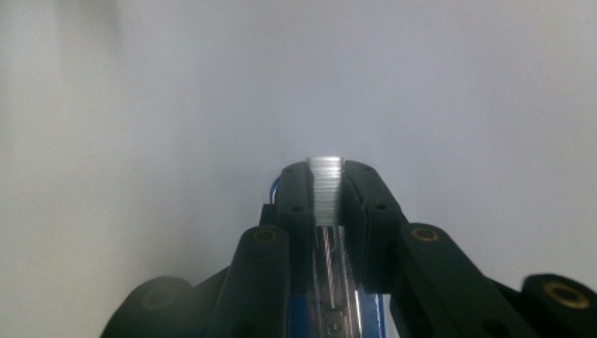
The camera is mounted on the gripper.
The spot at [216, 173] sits 7.2 inches from the camera.
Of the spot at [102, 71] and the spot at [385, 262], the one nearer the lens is the spot at [385, 262].
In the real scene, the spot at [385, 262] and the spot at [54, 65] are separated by 9.6 inches, point to point.
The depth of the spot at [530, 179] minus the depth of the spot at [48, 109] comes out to -1.2 inches.
